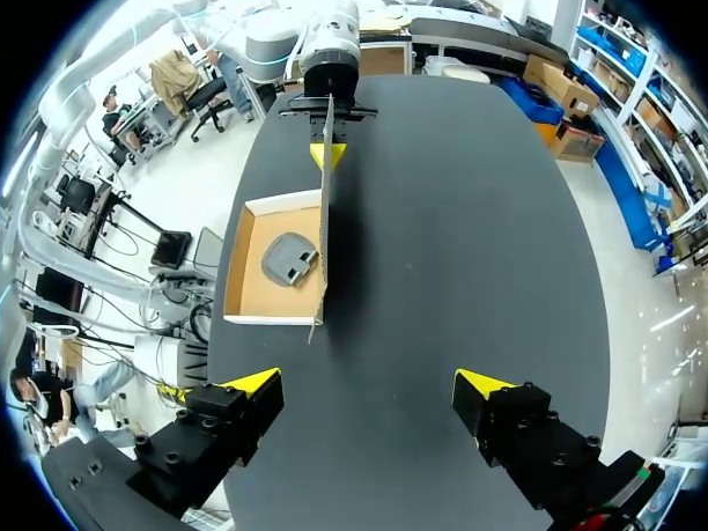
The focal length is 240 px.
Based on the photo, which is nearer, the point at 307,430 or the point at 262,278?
the point at 307,430

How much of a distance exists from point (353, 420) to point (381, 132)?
521 millimetres

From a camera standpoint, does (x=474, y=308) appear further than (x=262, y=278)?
No

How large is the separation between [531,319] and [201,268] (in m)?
1.23

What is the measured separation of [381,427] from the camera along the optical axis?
0.881 feet

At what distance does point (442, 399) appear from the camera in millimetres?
271

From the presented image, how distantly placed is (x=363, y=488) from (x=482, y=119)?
0.76 metres

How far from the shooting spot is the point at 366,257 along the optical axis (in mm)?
357

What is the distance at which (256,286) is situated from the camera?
364 mm

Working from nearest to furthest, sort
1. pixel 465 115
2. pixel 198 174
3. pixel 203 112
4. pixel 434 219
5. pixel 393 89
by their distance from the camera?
pixel 434 219, pixel 465 115, pixel 393 89, pixel 198 174, pixel 203 112

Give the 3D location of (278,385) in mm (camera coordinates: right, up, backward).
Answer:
(-34, -53, -95)

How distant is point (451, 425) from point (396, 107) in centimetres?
63.9

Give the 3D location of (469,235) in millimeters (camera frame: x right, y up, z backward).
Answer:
(178, 49, -348)

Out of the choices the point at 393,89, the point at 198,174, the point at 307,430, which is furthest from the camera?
the point at 198,174

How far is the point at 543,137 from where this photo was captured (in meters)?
1.20

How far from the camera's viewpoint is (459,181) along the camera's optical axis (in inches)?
15.22

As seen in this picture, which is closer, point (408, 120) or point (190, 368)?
point (408, 120)

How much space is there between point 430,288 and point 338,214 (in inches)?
7.36

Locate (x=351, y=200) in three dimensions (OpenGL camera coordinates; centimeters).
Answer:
(-0.5, 10.8, -39.8)

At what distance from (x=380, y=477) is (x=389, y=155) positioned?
0.53 meters

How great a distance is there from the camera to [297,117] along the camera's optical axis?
521 mm

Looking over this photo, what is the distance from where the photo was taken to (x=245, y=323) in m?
0.34

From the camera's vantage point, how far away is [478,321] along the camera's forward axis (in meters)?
0.30
